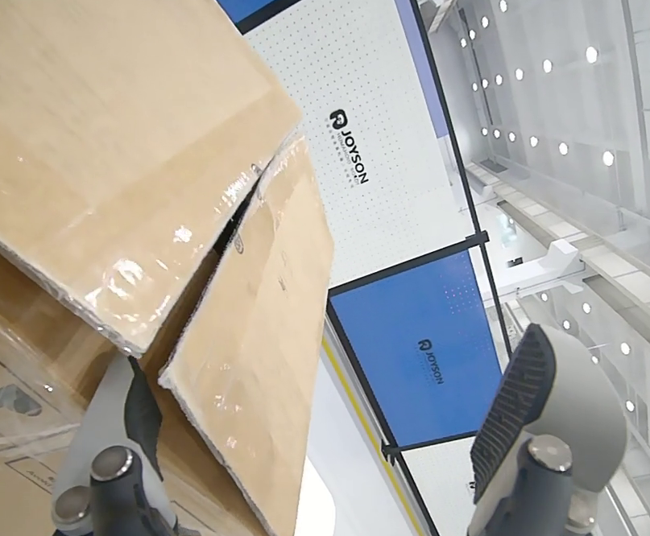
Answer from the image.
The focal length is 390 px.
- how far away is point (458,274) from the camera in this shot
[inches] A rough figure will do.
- Its depth is about 95 inches.
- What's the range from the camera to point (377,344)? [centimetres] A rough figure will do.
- Depth: 268 centimetres.
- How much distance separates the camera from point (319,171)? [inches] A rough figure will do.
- 92 inches.
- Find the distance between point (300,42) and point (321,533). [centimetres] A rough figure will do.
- Close to 224 centimetres.
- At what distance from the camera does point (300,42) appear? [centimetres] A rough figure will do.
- The depth is 212 centimetres.
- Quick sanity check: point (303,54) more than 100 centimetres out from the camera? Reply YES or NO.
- YES.
